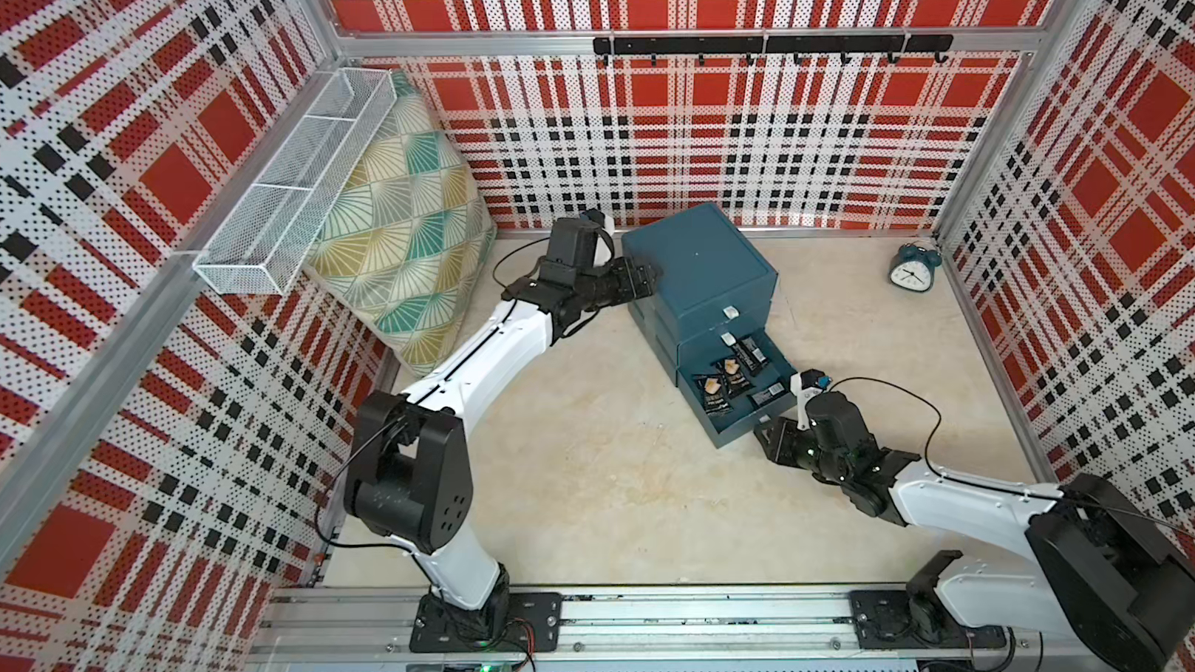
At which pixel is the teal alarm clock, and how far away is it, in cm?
(914, 266), 109.3 cm
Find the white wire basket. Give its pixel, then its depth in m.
(270, 234), 0.708 m
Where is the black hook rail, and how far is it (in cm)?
(845, 45), 90.3 cm
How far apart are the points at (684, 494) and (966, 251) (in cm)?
83.0
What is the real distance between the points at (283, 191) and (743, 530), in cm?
83.5
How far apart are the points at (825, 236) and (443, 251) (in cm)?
84.9
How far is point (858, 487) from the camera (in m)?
0.668
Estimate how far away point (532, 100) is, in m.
1.035
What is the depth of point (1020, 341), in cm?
102.3
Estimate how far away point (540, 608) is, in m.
0.758
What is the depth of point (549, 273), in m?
0.688
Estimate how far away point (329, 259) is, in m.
0.784
